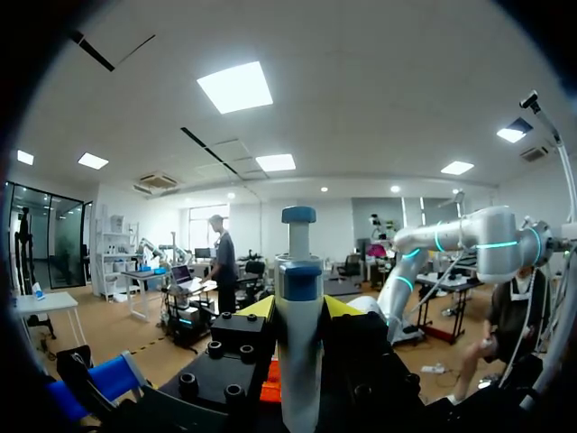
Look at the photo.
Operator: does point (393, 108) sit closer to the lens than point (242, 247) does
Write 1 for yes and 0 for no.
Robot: 1
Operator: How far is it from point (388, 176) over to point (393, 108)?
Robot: 2.3m
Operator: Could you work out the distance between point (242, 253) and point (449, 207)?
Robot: 6.9m
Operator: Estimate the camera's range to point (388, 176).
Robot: 3.8m
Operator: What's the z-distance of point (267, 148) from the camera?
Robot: 2.7m
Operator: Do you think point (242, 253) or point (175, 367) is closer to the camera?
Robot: Point (175, 367)
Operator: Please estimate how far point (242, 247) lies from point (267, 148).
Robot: 3.5m
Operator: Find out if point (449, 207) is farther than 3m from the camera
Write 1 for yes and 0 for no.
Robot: 1
